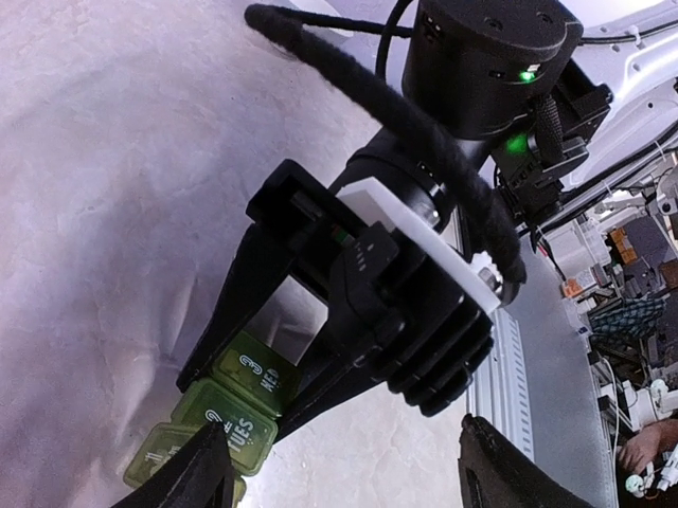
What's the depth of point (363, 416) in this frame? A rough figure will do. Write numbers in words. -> Twenty-two centimetres.
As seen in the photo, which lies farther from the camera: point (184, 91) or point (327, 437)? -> Point (184, 91).
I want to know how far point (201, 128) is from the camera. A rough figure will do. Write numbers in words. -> Twenty-four centimetres.
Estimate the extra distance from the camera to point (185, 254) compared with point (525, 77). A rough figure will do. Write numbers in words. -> Eight centimetres.
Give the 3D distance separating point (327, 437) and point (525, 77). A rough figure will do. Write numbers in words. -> Twenty centimetres.
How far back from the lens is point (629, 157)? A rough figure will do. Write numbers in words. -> Fifty-seven centimetres.
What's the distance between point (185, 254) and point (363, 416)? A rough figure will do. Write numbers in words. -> Fourteen centimetres.
